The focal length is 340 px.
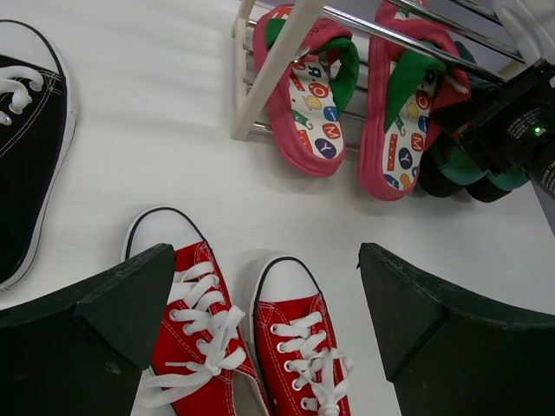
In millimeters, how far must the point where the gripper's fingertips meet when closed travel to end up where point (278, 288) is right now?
179

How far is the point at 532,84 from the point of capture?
29.8cm

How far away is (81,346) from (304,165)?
12.35 inches

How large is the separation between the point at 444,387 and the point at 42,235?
32.8cm

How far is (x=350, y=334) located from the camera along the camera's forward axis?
0.380m

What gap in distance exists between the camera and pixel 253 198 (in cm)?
39.5

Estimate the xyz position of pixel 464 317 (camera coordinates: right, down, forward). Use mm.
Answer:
(38, 21, 69)

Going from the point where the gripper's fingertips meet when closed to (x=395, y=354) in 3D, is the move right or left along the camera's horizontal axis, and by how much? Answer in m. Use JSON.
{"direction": "right", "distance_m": 0.043}

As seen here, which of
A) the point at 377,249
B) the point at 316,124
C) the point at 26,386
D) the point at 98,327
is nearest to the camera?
the point at 26,386

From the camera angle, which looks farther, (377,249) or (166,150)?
(166,150)

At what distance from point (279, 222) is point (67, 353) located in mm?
326

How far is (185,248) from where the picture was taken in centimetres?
29.6

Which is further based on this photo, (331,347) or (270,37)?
(270,37)

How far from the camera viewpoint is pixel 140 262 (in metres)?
0.117

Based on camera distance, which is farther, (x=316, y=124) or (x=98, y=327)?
(x=316, y=124)

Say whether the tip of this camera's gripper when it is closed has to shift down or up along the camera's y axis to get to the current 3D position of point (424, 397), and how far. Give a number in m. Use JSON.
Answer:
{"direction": "down", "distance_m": 0.032}

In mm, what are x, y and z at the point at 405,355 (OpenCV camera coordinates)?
(37, 42, 99)

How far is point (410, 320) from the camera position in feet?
0.311

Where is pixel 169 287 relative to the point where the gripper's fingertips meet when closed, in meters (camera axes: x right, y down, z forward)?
(-0.041, 0.016, -0.005)

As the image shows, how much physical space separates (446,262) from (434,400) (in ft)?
1.487

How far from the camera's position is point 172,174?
364mm

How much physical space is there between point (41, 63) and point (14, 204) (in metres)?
0.139

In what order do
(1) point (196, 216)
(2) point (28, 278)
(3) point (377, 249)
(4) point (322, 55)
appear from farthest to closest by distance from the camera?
(4) point (322, 55)
(1) point (196, 216)
(2) point (28, 278)
(3) point (377, 249)

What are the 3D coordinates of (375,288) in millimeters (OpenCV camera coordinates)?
(36, 29, 128)

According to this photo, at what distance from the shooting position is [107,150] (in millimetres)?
345

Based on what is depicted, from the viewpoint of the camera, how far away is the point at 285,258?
0.335 metres

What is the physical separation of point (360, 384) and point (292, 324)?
124 millimetres
